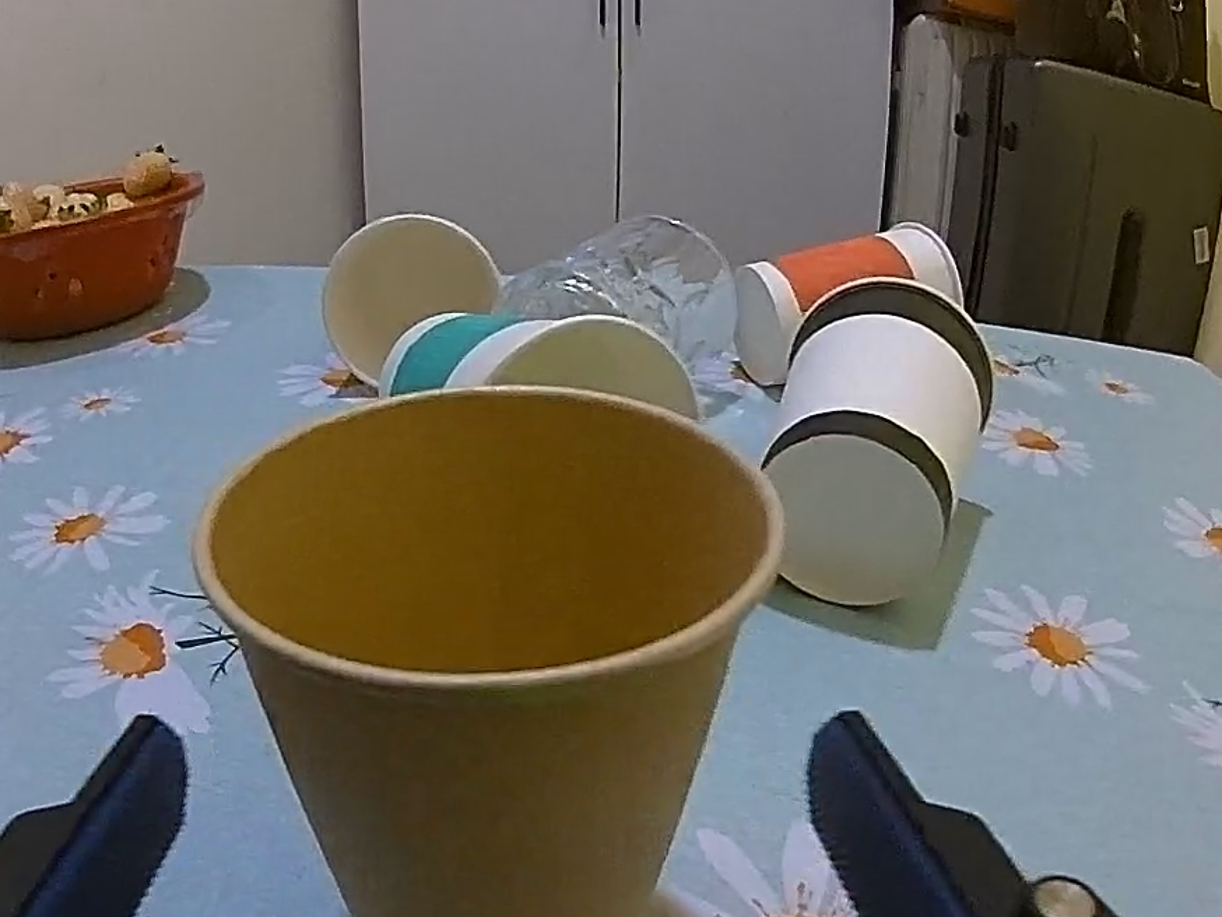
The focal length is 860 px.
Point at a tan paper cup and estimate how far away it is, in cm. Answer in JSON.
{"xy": [411, 267], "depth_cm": 33.9}
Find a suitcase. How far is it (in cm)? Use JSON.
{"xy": [1087, 211], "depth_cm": 88.5}
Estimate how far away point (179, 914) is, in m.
0.14
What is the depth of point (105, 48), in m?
0.88
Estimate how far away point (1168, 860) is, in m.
0.13
